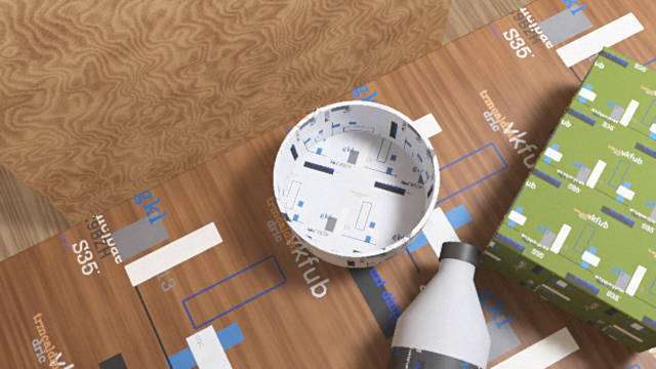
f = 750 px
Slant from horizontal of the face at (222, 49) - 90°
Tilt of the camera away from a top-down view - 20°
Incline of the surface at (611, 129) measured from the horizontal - 0°
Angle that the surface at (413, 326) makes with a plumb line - 48°
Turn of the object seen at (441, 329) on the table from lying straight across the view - 75°
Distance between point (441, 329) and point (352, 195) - 6 in
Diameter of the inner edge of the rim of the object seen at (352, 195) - 5 in
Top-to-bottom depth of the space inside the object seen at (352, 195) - 2 in
